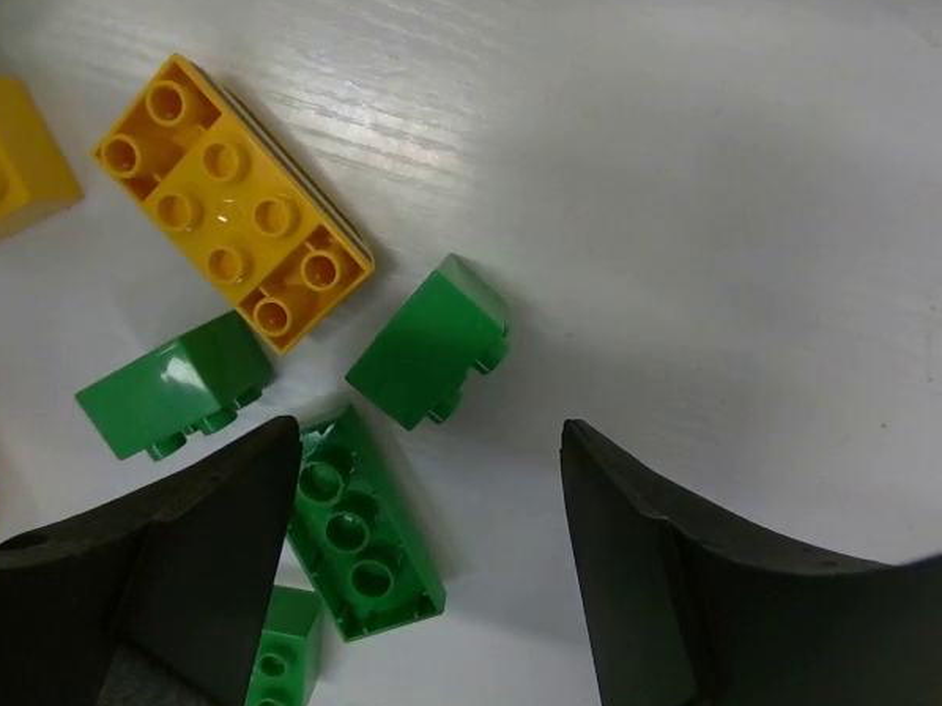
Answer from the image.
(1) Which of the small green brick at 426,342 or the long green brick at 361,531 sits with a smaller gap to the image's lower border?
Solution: the long green brick
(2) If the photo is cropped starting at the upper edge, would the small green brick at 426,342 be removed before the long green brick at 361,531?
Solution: yes
